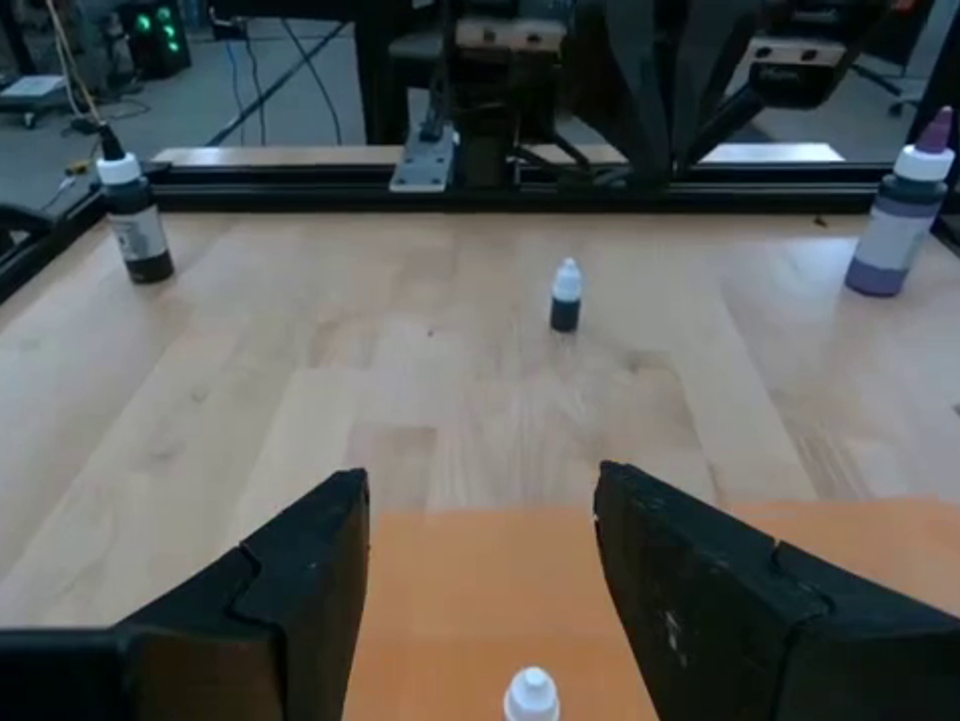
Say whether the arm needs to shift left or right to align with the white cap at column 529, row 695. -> Right for the white cap at column 529, row 695.
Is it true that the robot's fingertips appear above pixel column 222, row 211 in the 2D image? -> Nope.
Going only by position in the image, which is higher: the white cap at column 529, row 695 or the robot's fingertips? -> In the image, the robot's fingertips appear higher than the white cap at column 529, row 695.
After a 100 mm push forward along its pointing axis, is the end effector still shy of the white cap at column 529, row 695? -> Nope
